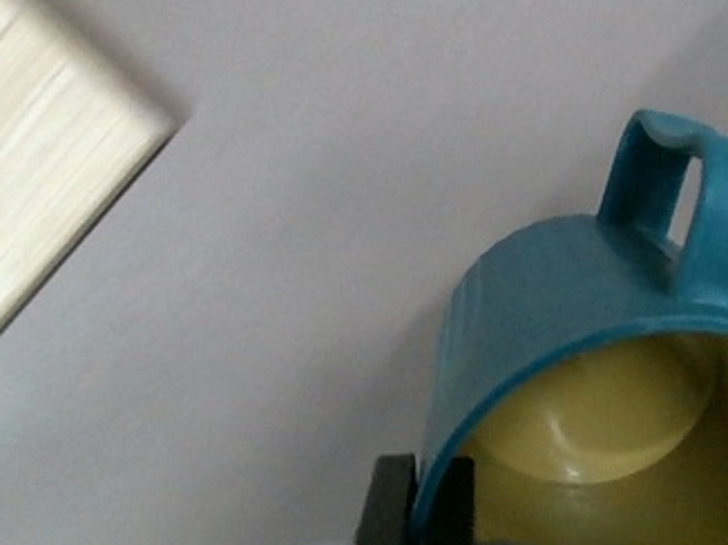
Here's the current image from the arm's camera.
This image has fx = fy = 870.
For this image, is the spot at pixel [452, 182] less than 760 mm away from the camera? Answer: Yep.
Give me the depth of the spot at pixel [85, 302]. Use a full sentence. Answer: Seen from the camera, the spot at pixel [85, 302] lies at a depth of 361 mm.
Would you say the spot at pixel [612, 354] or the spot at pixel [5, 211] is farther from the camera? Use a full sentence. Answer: Between the spot at pixel [612, 354] and the spot at pixel [5, 211], the one lying at greater depth is the spot at pixel [5, 211].
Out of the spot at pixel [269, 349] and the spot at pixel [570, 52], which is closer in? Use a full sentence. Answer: Of the spot at pixel [269, 349] and the spot at pixel [570, 52], the shallower in depth is the spot at pixel [570, 52].
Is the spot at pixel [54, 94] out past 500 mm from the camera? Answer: Nope.
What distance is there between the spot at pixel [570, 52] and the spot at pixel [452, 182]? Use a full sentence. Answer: A string stretched from the spot at pixel [570, 52] to the spot at pixel [452, 182] would measure 64 mm.
